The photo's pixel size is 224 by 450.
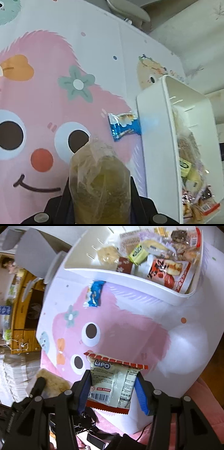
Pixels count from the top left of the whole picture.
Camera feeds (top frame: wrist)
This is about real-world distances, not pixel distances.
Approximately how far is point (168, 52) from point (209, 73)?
165 mm

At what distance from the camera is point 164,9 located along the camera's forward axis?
72.0 centimetres

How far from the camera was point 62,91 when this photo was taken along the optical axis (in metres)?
0.313

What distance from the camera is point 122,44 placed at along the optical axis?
474 millimetres

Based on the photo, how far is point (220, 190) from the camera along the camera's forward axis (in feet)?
1.437

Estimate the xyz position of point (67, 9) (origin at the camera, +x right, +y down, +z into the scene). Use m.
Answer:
(-0.097, -0.242, 0.390)

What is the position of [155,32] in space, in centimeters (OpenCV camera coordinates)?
(18.2, -33.0, 72.8)

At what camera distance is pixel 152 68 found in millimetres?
528

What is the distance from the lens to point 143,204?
0.088m

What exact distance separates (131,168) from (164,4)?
2.339 feet

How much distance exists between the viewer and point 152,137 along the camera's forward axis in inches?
14.56

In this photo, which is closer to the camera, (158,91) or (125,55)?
(158,91)

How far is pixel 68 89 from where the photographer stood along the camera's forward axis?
32.3 centimetres

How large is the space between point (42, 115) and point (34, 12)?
0.221m

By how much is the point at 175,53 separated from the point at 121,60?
36.9 centimetres

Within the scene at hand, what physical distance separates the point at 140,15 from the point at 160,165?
0.491m

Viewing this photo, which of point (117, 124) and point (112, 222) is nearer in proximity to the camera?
point (112, 222)

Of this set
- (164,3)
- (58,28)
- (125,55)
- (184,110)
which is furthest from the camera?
(164,3)

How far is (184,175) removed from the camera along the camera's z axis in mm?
400

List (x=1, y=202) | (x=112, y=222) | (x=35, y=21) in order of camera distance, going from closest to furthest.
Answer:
(x=112, y=222) → (x=1, y=202) → (x=35, y=21)

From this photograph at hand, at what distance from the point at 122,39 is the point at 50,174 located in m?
0.381

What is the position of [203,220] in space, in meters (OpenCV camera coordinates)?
(0.214, 0.235, 0.346)

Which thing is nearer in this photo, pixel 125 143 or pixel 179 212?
pixel 179 212
